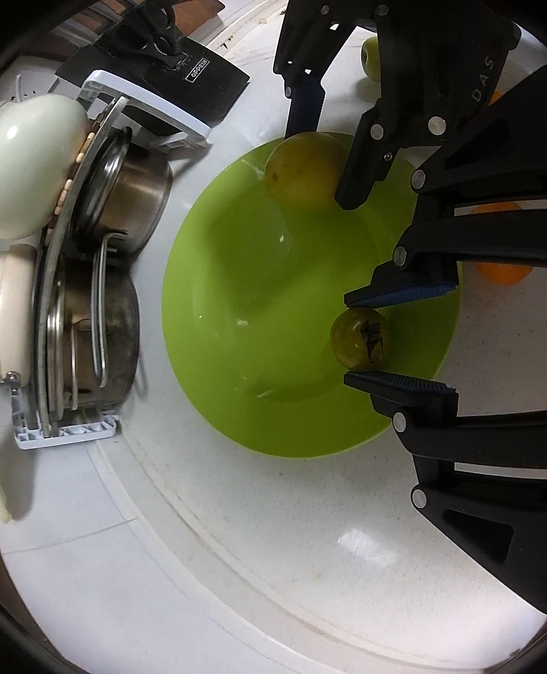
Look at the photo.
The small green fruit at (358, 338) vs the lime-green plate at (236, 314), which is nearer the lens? The small green fruit.
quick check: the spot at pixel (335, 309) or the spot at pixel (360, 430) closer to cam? The spot at pixel (360, 430).
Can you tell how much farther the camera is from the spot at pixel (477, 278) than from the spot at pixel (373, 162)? About 2.1 cm.
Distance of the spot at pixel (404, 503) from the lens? About 12.3 cm.
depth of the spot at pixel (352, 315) About 10.9 cm.
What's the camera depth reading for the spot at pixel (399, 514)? About 12.3 cm.
